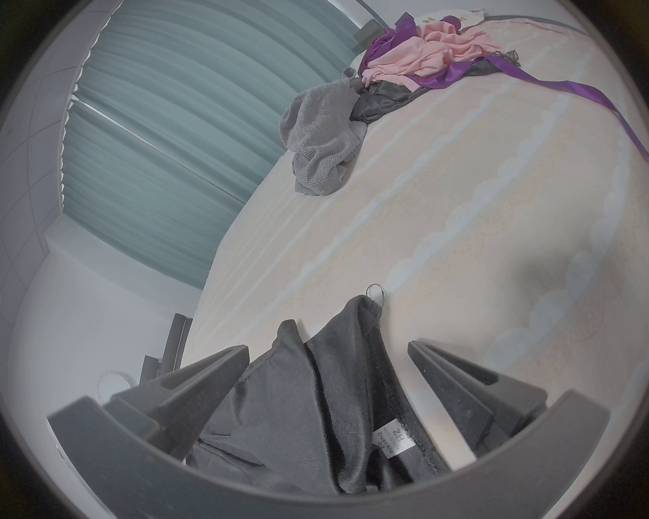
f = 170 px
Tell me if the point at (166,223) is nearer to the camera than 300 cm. Yes.
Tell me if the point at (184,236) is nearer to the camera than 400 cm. Yes.
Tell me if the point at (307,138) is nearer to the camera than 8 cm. No.
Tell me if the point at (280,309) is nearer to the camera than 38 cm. Yes.
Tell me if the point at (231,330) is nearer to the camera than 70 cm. Yes.
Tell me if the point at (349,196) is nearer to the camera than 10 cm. No.
